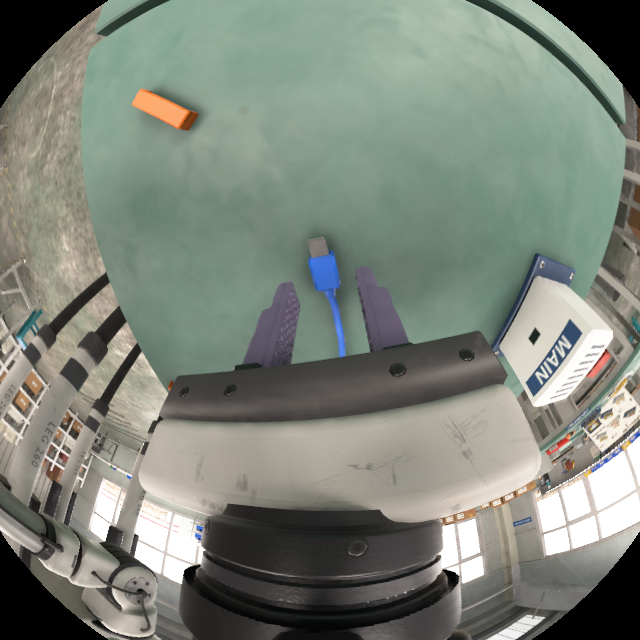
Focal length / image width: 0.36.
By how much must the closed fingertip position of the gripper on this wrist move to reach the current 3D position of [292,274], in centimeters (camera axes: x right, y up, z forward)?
(-2.5, 1.3, 2.2)

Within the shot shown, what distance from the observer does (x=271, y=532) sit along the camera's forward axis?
2.6 centimetres

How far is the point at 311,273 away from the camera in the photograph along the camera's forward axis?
0.521ft

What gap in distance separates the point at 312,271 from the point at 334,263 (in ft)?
0.053

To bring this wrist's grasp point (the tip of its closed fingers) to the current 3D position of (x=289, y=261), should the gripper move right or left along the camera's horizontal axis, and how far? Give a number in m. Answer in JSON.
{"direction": "left", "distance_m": 0.027}

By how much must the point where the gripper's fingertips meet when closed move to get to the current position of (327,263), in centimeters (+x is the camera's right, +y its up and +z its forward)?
(0.1, 1.6, 0.1)

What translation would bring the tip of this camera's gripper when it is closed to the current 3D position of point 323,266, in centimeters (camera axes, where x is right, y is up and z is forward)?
(-0.2, 1.5, 0.2)

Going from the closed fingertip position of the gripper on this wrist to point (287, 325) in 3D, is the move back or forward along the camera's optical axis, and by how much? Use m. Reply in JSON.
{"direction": "back", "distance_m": 0.030}

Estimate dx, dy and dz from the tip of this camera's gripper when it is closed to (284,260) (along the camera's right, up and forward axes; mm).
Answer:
(-30, 23, 15)

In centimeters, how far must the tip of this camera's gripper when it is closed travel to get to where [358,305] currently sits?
4.7

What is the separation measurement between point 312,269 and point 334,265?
0.050ft

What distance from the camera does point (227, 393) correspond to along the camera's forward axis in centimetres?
6.5

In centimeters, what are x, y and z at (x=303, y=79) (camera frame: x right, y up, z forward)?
(-1.0, 14.7, 8.6)

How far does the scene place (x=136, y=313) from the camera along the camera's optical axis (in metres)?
0.200

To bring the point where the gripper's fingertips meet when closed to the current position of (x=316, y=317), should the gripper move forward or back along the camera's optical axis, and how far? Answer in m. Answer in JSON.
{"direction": "forward", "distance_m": 0.046}

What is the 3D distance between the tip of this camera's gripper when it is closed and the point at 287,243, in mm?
43

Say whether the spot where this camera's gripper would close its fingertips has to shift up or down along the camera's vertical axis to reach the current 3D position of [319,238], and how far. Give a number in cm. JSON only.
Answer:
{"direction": "up", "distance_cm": 3.2}

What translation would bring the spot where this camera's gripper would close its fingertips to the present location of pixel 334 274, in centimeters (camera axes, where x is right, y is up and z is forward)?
(0.6, 1.0, 0.5)

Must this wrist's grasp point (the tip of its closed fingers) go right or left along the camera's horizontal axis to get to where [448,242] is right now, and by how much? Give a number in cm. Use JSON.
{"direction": "right", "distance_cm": 9.4}

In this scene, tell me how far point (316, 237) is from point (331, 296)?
4.6 centimetres
